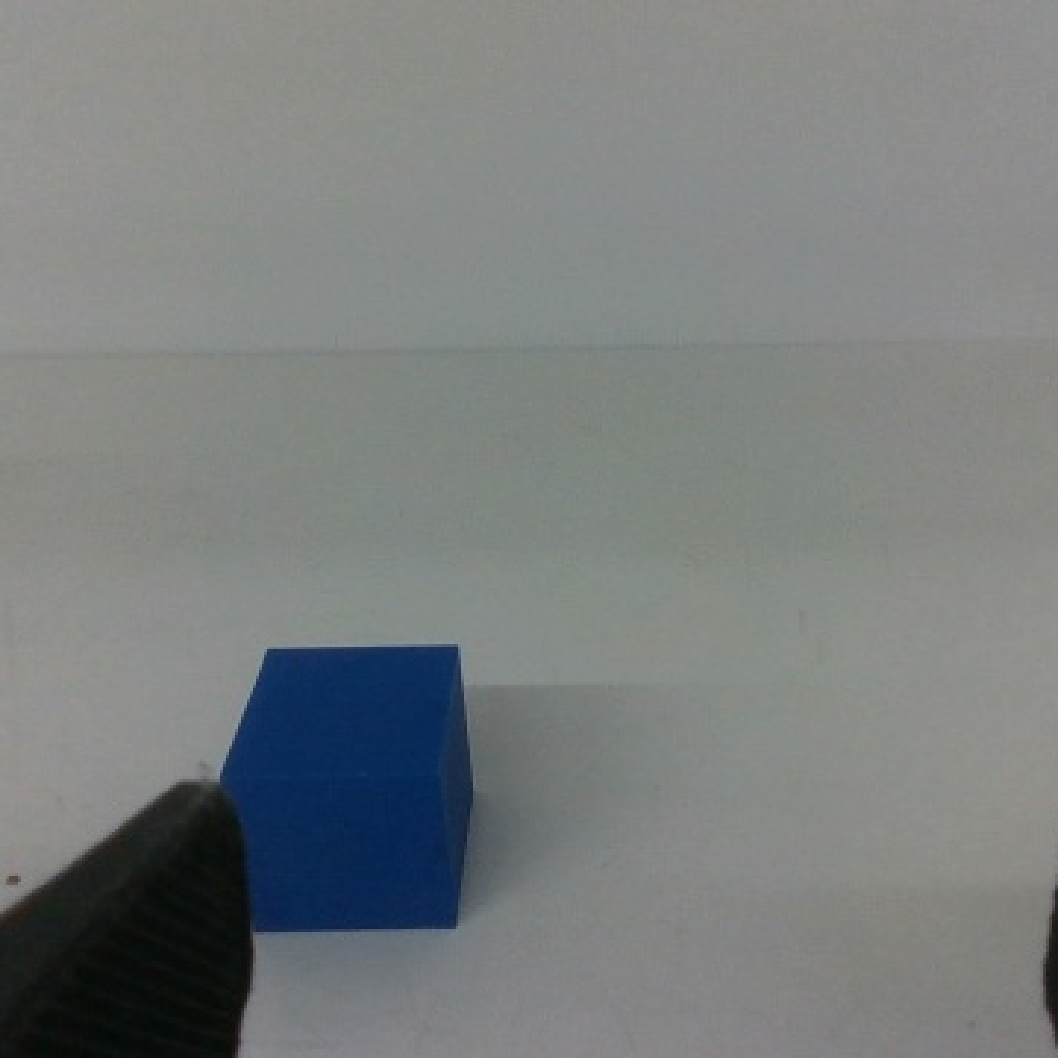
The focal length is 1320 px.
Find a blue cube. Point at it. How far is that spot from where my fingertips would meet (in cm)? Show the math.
Where the fingertips would meet: pixel (641, 894), depth ~ 11.9 cm
Blue cube: pixel (348, 777), depth ~ 28.9 cm
Forward = object depth - fingertip depth = 28.9 - 11.9 = 17.0 cm
Right of the fingertips ~ -5.3 cm
Down from the fingertips ~ 2.1 cm
Distance = sqrt(forward**2 + right**2 + down**2) = sqrt(17.0**2 + (-5.3)**2 + 2.1**2) = 17.9 cm
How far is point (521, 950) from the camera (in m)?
0.31
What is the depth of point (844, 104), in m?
0.57
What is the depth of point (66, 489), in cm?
52.0
